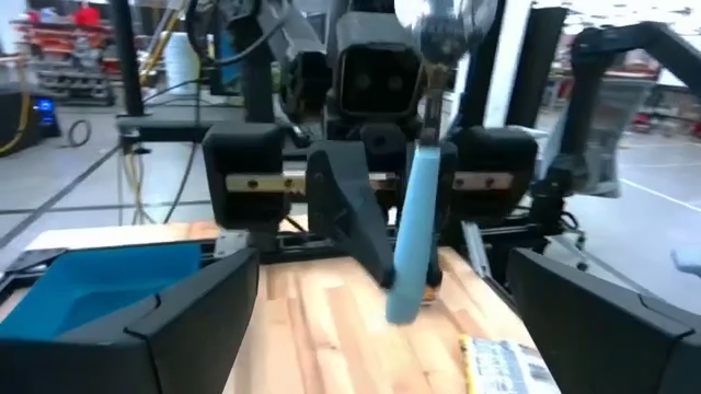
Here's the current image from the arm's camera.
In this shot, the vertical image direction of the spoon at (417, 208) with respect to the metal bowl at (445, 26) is down.
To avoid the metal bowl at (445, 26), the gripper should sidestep left.
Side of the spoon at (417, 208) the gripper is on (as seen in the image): left
